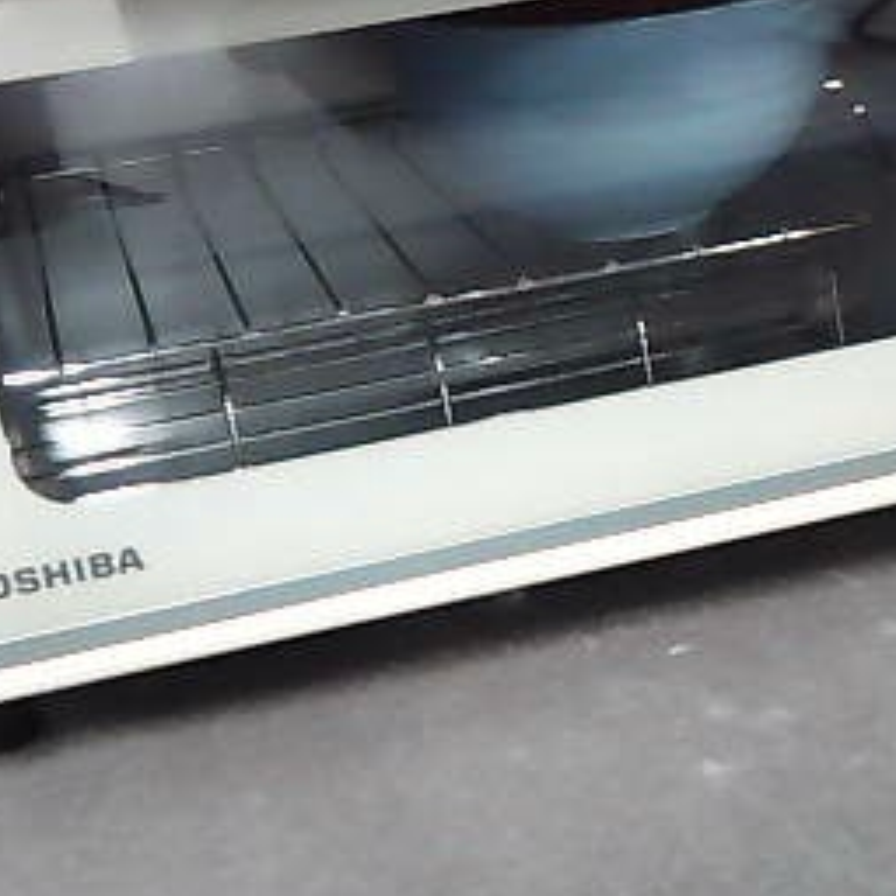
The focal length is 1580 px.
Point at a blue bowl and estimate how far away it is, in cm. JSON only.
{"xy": [614, 127], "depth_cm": 34.6}
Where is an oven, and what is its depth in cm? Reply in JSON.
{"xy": [817, 176], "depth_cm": 36.2}
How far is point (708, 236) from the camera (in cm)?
36.4
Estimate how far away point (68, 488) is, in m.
0.356
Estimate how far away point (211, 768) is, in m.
0.388
